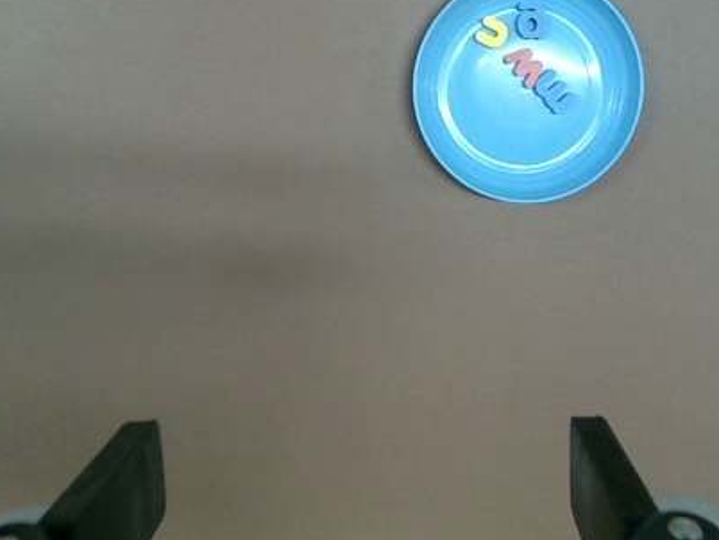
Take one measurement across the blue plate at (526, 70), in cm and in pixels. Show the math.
True span ≈ 19.7 cm
Opposite edges: (414, 85), (642, 85)
Span in the image = 642 - 414 = 228 px
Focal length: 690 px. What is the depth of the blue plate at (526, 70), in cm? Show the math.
Depth = focal length * true span / span in the image = 690 * 19.7 / 228 = 59.6 cm
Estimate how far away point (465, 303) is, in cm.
63.8
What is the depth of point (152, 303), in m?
0.636
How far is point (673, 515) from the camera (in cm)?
10.9
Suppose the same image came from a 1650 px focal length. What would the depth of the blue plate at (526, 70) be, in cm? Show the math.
Depth = focal length * true span / span in the image = 1650 * 19.7 / 228 = 142.6 cm
